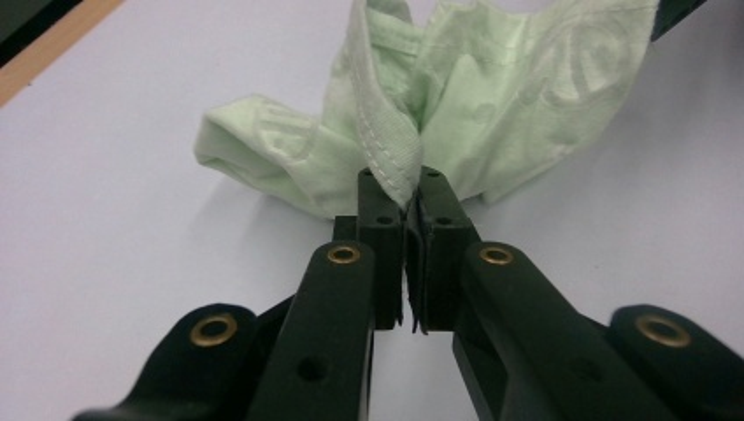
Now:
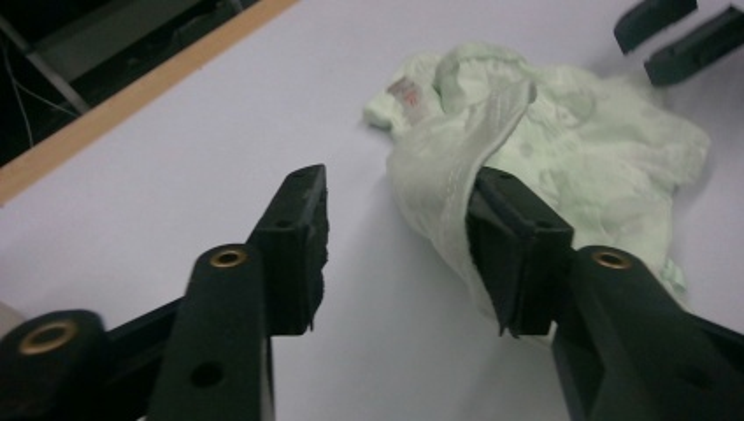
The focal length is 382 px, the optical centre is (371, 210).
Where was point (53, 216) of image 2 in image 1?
out of view
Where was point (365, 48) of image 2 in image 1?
[260, 24]
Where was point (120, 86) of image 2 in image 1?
out of view
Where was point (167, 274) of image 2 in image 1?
out of view
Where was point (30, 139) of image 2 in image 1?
out of view
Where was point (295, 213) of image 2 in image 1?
on the gripper
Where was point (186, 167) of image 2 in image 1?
[15, 253]
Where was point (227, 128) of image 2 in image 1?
[74, 178]
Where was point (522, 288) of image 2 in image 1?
on the gripper
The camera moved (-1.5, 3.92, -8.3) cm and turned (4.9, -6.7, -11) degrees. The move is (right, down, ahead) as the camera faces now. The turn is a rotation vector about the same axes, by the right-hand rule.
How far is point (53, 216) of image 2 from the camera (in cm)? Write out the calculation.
In image 1: out of view, so can't triangulate
Depth ≈ 28.1 cm
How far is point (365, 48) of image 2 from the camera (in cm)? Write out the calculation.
In image 1: (260, 24)
Lens distortion: small
Without the rotation = (260, 24) rotated by (-4.9, 6.7, 11) degrees = (342, 54)
Parallax in x = 342 - 365 = -23 px
Pixels from centre = 342 - 371 = -29 px
Depth = (focal length × move right - pixels from centre × move ahead) / parallax = (382 × (-1.5) - (-29) × (-8.3)) / (-23) = (-573 - 240.7) / (-23) = -813.7 / (-23) = 35.4 cm
